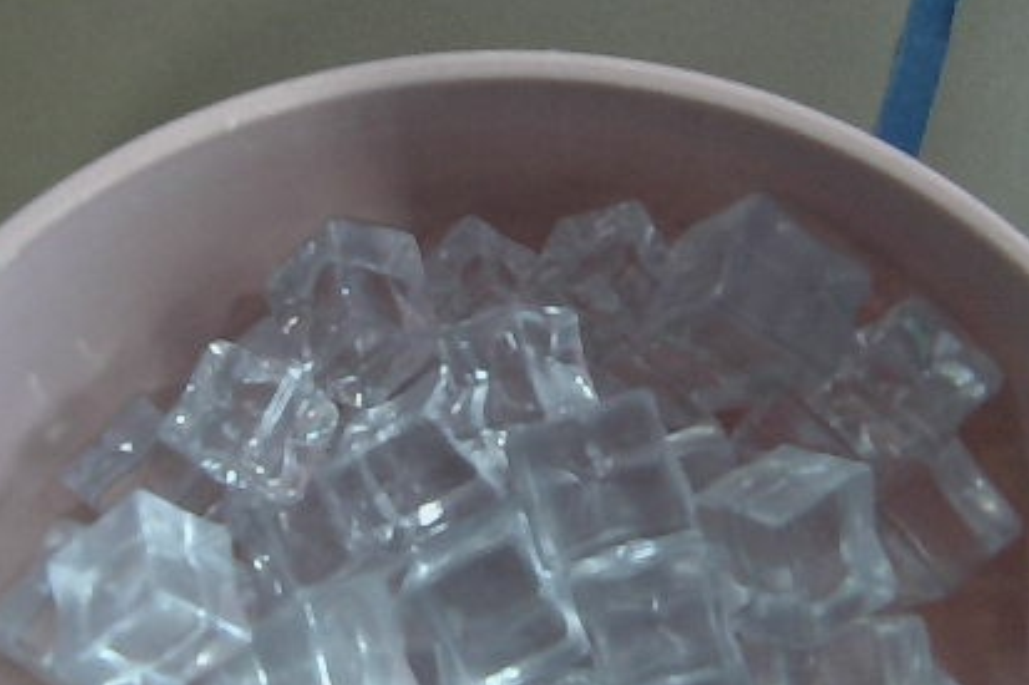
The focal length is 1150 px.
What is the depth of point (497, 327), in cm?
18.4
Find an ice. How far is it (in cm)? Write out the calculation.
Position in the image: (352, 290)
Endpoints: (314, 238), (413, 375)
Span in the image = √((413 − 314)² + (375 − 238)²) = 169 px
Actual span ≈ 2.8 cm
Distance from the camera = focal length × actual span ÷ span in the image = 1150 × 2.8 ÷ 169 = 19.1 cm
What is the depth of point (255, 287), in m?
0.192
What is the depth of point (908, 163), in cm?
14.2
